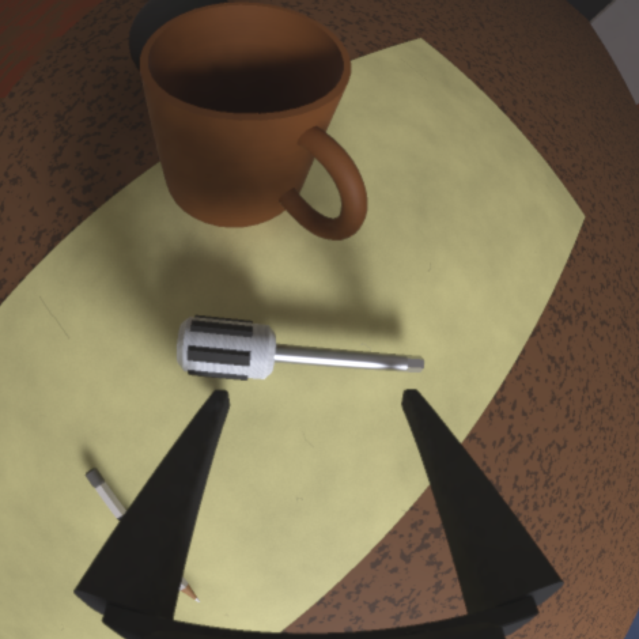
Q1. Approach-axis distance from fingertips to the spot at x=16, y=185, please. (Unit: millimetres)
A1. 42 mm

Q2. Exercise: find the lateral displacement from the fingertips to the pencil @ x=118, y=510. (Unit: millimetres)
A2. 91 mm left

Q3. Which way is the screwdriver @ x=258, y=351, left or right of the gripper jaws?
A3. left

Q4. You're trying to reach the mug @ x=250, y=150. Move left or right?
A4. left

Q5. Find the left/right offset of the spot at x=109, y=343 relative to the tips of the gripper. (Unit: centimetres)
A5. 9.7 cm left

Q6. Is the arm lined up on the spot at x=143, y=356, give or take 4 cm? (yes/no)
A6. no

